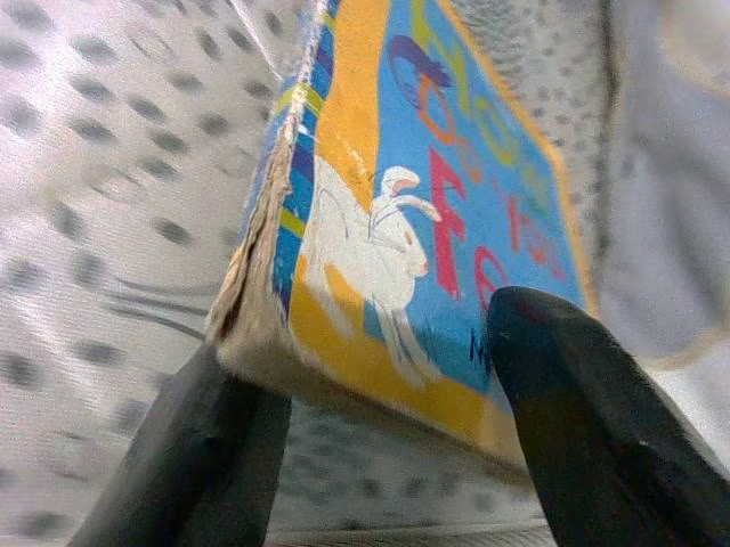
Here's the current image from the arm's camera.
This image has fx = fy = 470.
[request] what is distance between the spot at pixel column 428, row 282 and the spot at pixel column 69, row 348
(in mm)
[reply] 78 mm.
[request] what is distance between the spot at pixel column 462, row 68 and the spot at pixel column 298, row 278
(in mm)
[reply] 140 mm.
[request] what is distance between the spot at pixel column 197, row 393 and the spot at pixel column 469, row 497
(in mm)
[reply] 112 mm.
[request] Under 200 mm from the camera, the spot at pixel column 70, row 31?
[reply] Yes.
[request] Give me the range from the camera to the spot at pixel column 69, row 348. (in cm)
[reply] 9.8 cm.
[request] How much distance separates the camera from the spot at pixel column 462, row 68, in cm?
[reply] 17.6 cm.
